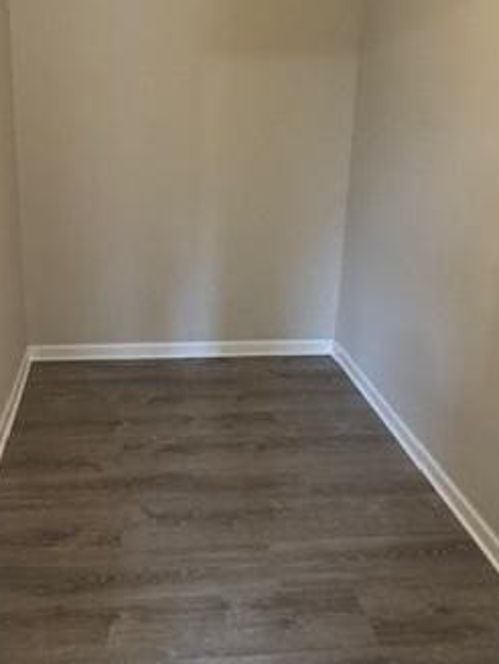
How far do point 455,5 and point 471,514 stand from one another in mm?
1768

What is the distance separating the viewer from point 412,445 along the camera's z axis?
274 centimetres

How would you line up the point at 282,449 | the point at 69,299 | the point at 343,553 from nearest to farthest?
the point at 343,553 < the point at 282,449 < the point at 69,299

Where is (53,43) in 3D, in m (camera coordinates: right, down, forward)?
(-0.92, -1.36, 2.72)

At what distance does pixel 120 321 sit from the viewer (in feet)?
11.0

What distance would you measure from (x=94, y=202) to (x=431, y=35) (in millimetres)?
1700

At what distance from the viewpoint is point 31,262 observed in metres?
3.12

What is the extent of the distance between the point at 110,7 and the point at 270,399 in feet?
6.63

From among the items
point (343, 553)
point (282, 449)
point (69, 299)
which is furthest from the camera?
point (69, 299)

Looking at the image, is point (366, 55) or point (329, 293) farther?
point (329, 293)

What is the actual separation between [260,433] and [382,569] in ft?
2.77

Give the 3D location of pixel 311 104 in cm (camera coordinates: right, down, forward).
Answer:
(31, -115, 308)

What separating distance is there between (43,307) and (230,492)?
58.4 inches

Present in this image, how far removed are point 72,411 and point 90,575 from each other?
1.04m

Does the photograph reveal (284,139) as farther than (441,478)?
Yes

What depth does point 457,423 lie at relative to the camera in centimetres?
241

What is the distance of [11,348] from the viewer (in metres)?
2.83

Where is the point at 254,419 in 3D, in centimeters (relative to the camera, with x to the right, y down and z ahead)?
(1, 38, 294)

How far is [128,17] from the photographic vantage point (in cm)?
274

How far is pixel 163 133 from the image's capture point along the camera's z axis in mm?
2987

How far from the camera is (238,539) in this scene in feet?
7.26

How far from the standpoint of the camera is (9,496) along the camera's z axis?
90.7 inches

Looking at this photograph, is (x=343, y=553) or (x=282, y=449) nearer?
(x=343, y=553)
